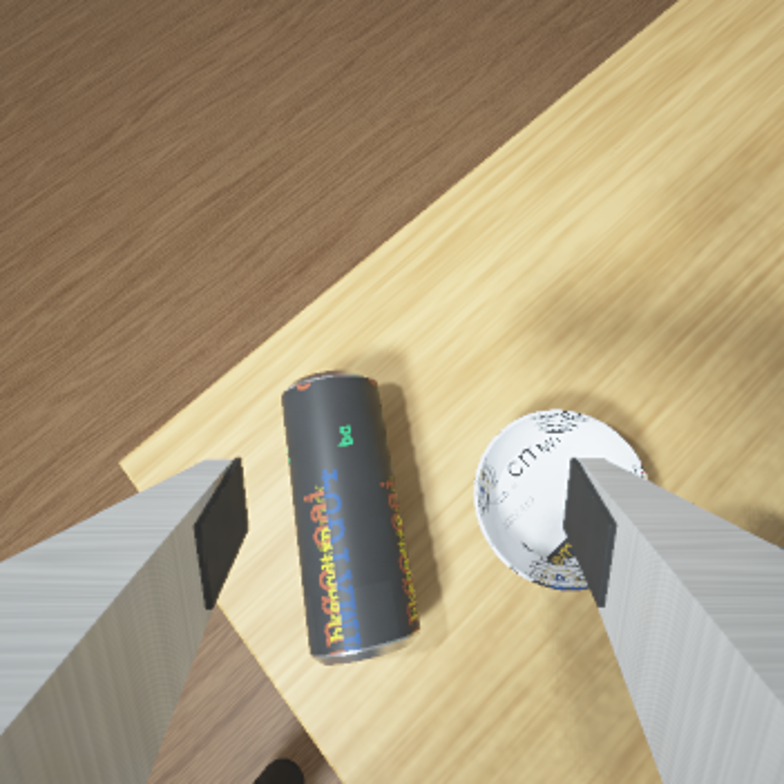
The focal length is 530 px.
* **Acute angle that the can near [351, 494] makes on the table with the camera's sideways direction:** 80°
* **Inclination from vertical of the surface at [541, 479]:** 90°
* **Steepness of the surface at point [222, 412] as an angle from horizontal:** 0°
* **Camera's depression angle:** 74°
